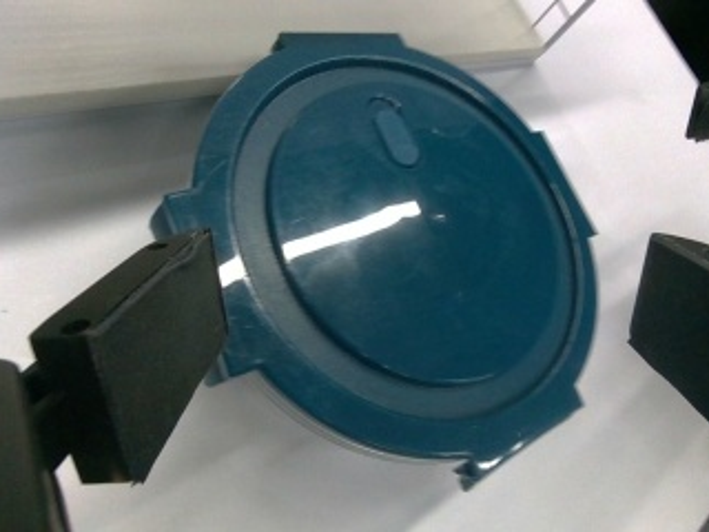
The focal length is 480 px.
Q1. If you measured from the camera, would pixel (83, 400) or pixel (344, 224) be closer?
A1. pixel (83, 400)

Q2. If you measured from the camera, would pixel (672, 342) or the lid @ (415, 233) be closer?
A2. pixel (672, 342)

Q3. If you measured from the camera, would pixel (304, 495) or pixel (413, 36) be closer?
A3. pixel (304, 495)

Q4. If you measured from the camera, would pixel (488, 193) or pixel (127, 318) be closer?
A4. pixel (127, 318)

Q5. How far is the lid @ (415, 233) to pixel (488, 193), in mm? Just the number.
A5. 38

